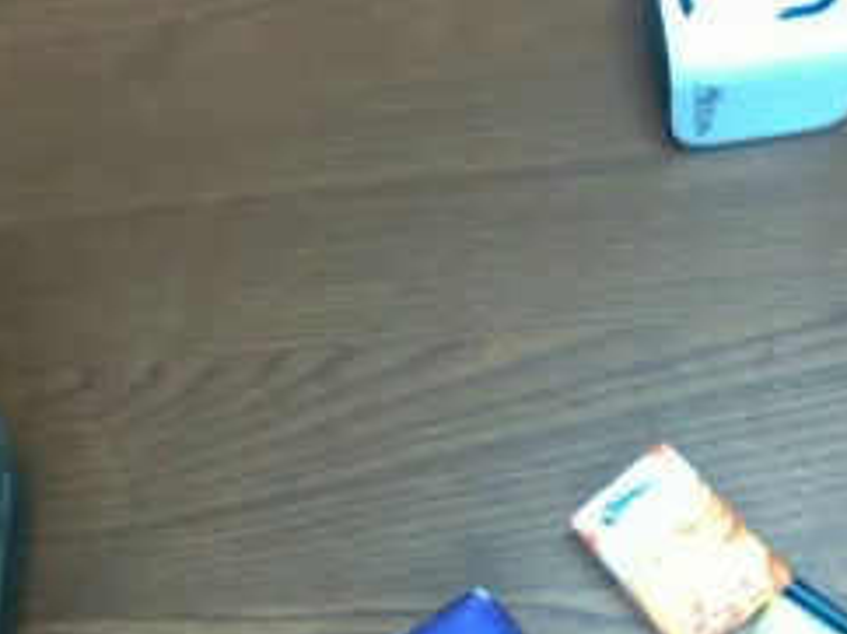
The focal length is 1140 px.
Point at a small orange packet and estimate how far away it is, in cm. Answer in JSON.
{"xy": [663, 530], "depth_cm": 45.9}
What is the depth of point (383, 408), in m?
0.525
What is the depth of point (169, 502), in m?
0.519
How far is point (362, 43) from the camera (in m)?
0.616
